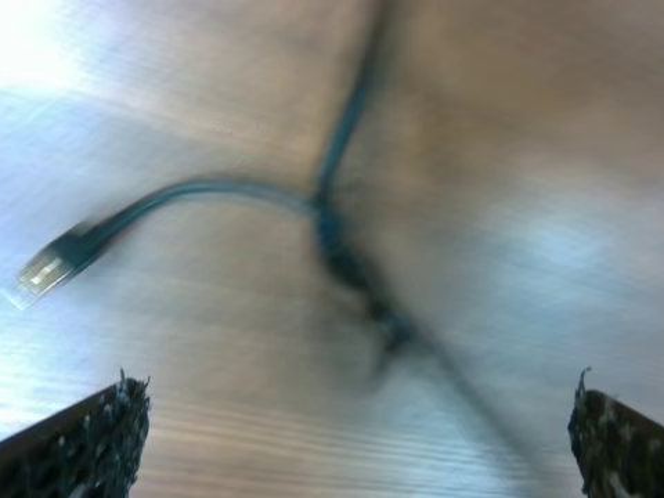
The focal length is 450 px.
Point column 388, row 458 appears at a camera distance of 25.8 cm.
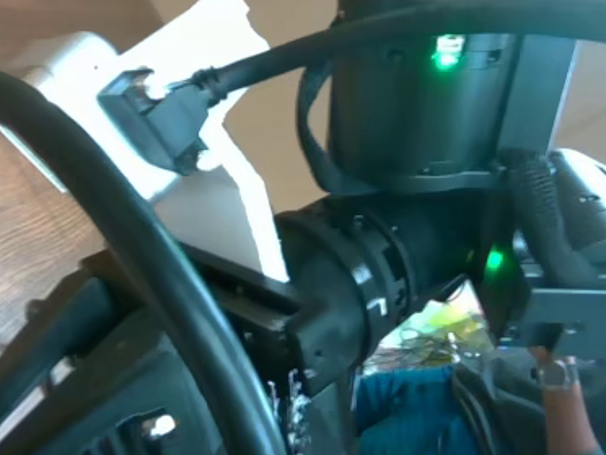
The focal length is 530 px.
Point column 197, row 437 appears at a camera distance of 12.2 cm.
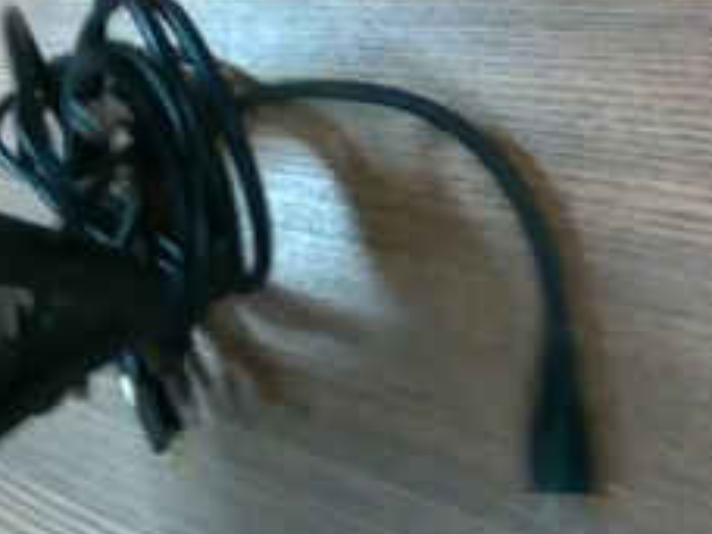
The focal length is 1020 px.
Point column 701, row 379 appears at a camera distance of 26.3 cm.
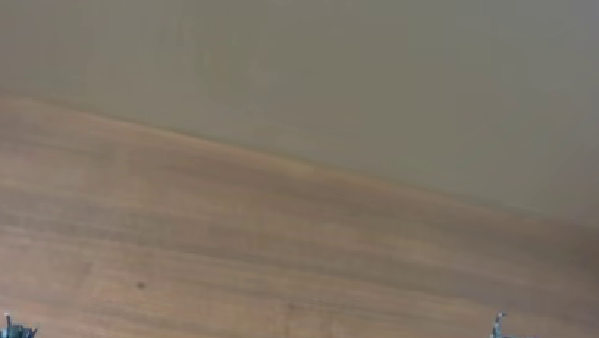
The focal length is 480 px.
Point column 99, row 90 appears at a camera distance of 59.8 cm.
